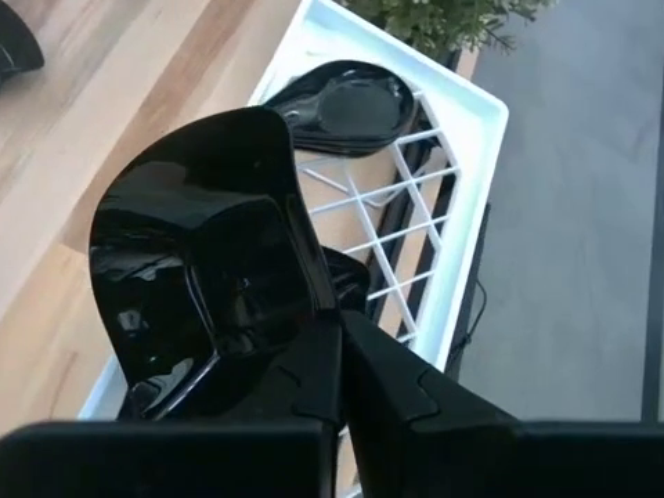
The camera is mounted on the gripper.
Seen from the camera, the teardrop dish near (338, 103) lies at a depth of 0.8 feet.
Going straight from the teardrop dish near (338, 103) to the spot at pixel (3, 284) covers 0.9 feet.
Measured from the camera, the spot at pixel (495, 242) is 5.2 feet away.
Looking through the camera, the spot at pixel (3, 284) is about 1.0 feet away.
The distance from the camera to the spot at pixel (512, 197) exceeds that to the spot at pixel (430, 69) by 4.6 feet.
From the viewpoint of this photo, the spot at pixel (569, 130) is 6.2 feet away.
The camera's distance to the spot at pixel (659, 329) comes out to 5.8 feet.
